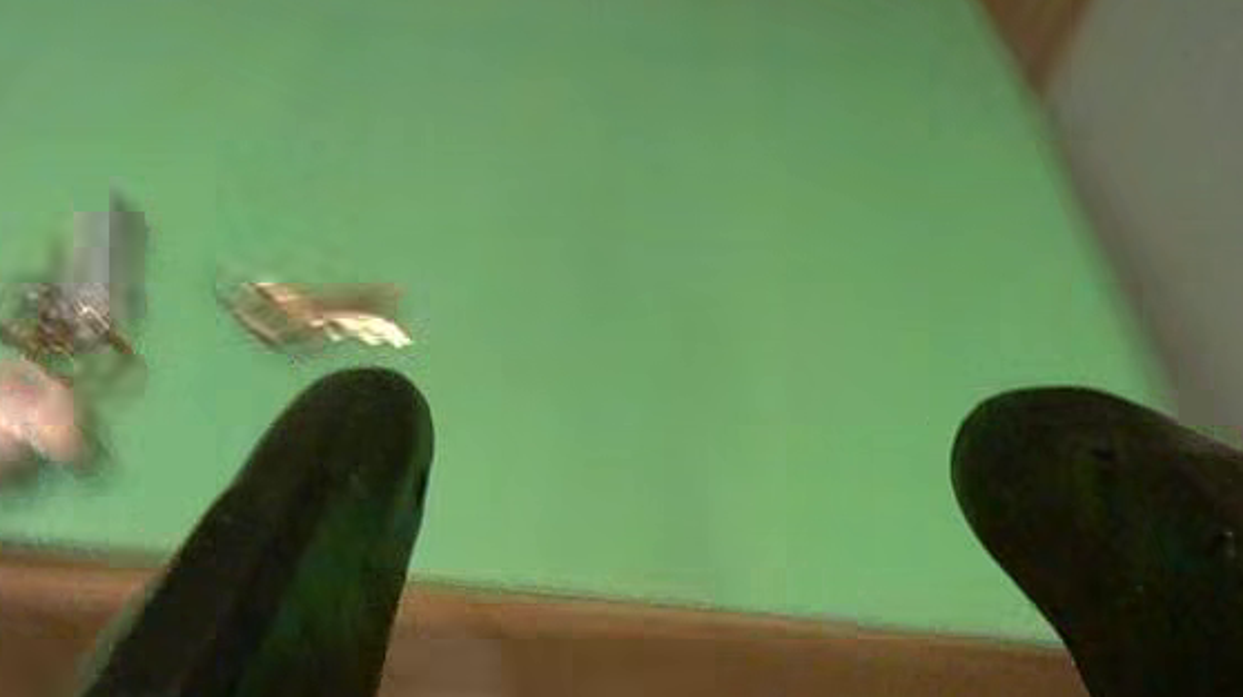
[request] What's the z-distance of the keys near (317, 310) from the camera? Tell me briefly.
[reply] In camera coordinates, the keys near (317, 310) has a depth of 30 centimeters.
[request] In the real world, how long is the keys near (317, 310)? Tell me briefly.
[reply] Judging from the image, the keys near (317, 310) is about 5 centimeters long.
